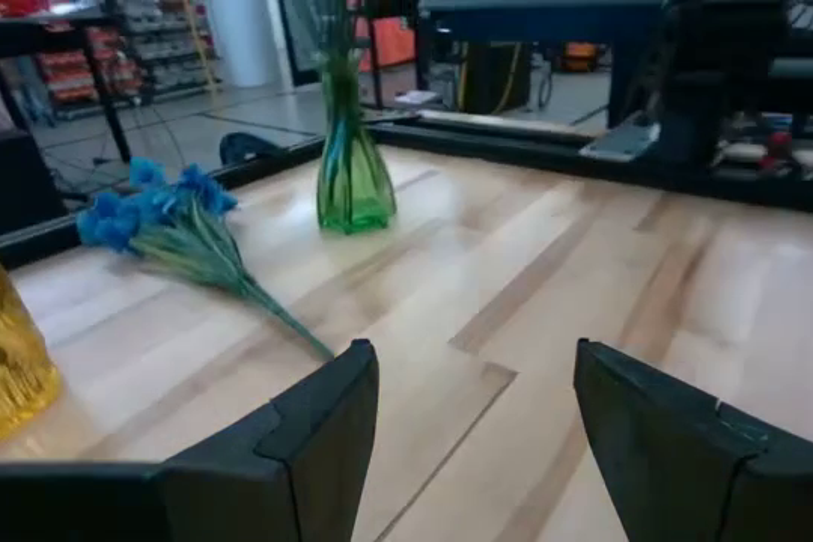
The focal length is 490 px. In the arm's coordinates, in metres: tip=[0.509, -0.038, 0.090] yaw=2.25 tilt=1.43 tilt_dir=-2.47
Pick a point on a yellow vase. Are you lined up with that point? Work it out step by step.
Yellow vase: at (3, 377)
Where the gripper would land if it went straight down: below the image
Gap right in the image ≈ -0.198 m
Gap up in the image ≈ 0.078 m
Image right, in the arm's axes = (cos(yaw), sin(yaw)) = (cos(2.25), sin(2.25)) = (-0.628, 0.778)
Image up, in the arm's axes = (-sin(yaw), cos(yaw)) = (-0.778, -0.628)
Move = gap right · image right + gap up · image up = -0.198 · (-0.628, 0.778) + 0.078 · (-0.778, -0.628) = (0.064, -0.203) m
Goal = tip + move = (0.509, -0.038) + (0.064, -0.203) = (0.573, -0.241) m
Length of the move = √(0.064² + (-0.203)²) = 0.213 m
Lined up (within 0.02 m)? 0.213 ≥ 0.02, so no
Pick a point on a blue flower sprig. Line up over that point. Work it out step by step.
Blue flower sprig: at (161, 225)
Where the gripper would land if it went straight down: below the image
Gap right in the image ≈ -0.213 m
Gap up in the image ≈ 0.248 m
Image right, in the arm's axes = (cos(yaw), sin(yaw)) = (cos(2.25), sin(2.25)) = (-0.628, 0.778)
Image up, in the arm's axes = (-sin(yaw), cos(yaw)) = (-0.778, -0.628)
Move = gap right · image right + gap up · image up = -0.213 · (-0.628, 0.778) + 0.248 · (-0.778, -0.628) = (-0.059, -0.321) m
Goal = tip + move = (0.509, -0.038) + (-0.059, -0.321) = (0.450, -0.359) m
Length of the move = √((-0.059)² + (-0.321)²) = 0.326 m
Lined up before the move (within 0.02 m)? 0.326 ≥ 0.02, so no
